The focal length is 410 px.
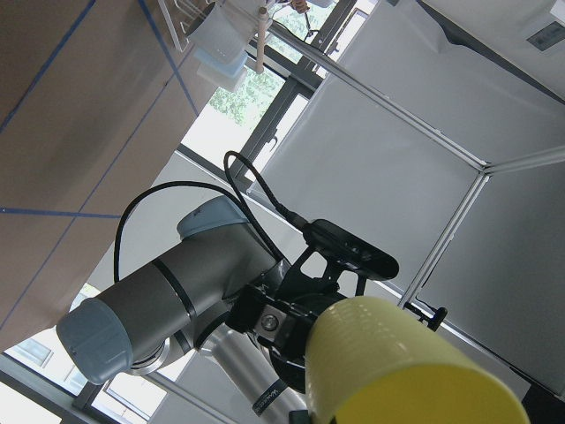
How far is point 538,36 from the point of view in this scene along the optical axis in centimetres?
248.7

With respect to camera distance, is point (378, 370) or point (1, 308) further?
point (1, 308)

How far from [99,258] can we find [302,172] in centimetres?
162.5

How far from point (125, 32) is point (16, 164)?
26.8 cm

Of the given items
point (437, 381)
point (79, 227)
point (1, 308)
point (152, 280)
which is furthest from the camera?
point (79, 227)

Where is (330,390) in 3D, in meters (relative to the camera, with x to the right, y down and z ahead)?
(0.017, 0.064, 0.149)

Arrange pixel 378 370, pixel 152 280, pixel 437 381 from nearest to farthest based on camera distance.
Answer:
pixel 378 370 < pixel 437 381 < pixel 152 280

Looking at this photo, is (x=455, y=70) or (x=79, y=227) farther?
(x=455, y=70)

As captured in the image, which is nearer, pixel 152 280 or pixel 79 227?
pixel 152 280

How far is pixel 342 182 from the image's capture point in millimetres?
2699

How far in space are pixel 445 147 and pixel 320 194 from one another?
132.9cm

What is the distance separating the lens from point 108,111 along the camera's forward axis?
77.0 centimetres

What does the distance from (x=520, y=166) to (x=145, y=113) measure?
106.0 cm

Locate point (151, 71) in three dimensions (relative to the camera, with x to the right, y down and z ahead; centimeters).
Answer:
(-26.8, -29.2, 83.6)

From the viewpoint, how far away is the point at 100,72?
2.192 ft

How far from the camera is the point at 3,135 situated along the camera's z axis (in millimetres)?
544

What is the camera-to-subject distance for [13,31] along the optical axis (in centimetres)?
45.6

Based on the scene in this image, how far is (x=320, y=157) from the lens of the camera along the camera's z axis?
2.700m

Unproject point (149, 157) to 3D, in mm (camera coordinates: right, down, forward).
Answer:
(-375, -160, 1155)

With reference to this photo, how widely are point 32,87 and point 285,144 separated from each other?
2202 millimetres

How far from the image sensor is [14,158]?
1.953 feet

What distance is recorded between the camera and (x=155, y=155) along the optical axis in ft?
3.921

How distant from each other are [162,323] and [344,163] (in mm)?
2378
